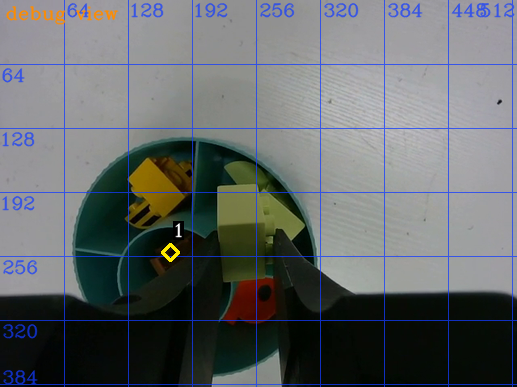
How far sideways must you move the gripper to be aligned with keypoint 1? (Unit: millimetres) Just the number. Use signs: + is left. 46
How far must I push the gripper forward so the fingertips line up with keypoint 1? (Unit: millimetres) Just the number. 12
